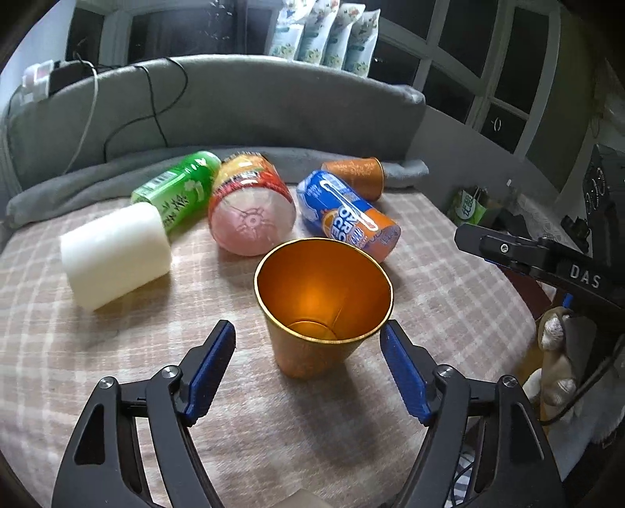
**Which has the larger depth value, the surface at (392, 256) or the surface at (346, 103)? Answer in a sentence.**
The more distant is the surface at (346, 103).

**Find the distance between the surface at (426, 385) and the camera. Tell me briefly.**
Close to 6.6 centimeters.

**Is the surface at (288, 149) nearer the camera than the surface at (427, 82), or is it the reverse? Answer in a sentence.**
The surface at (288, 149) is nearer the lens.

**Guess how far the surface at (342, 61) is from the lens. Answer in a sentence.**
It's about 41.4 centimeters away.

